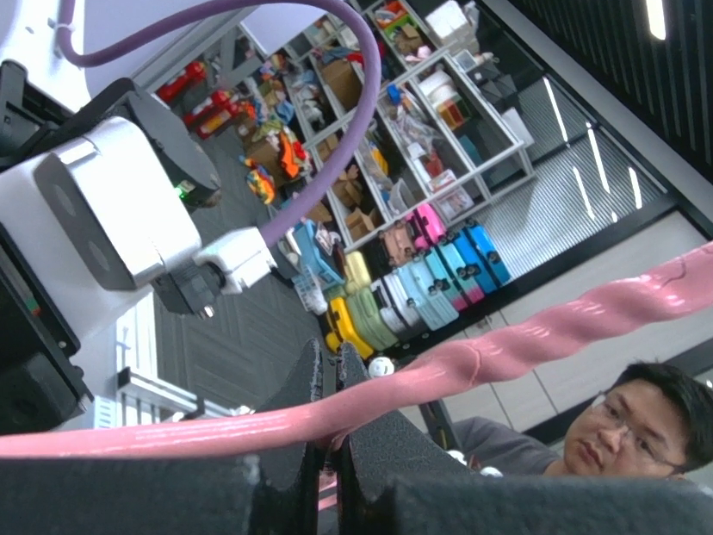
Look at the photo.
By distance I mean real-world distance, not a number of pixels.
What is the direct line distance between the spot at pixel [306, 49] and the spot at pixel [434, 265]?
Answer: 10.5 ft
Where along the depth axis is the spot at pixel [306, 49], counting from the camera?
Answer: It's roughly 19.7 ft from the lens.
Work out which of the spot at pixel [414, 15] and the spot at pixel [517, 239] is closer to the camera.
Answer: The spot at pixel [517, 239] sits closer.
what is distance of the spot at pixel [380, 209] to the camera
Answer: About 15.0 ft from the camera.
